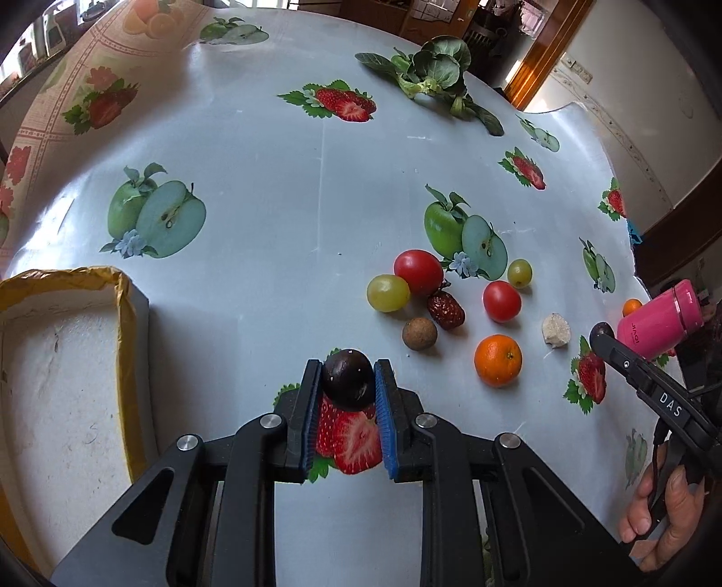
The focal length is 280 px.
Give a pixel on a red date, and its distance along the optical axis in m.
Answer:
(446, 309), 0.173 m

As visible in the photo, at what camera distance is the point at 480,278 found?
0.21 m

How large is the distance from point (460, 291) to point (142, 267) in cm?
22.8

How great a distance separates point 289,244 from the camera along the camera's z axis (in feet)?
0.58

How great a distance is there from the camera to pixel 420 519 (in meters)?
0.12

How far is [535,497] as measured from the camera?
0.04m

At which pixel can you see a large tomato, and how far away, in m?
(418, 271), 0.168 m

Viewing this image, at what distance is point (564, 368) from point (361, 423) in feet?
0.63

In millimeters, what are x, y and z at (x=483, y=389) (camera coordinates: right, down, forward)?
(95, 66, 170)

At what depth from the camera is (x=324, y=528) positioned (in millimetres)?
116

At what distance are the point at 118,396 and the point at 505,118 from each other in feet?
1.75

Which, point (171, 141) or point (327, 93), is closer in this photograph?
point (171, 141)

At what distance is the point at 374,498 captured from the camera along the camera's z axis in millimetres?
129

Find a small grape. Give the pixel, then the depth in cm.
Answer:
(519,272), 20.1 cm

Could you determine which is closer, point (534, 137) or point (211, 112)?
point (211, 112)

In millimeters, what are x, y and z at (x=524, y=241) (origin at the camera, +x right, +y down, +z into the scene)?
(180, -56, 237)

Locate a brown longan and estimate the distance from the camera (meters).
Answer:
(420, 333), 0.159 meters

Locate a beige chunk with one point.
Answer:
(556, 330)

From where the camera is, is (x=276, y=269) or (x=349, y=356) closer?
(x=349, y=356)

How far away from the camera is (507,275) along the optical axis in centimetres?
21.1

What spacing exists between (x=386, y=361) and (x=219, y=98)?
0.25 metres

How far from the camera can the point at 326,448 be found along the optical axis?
138 mm

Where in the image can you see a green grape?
[388, 292]
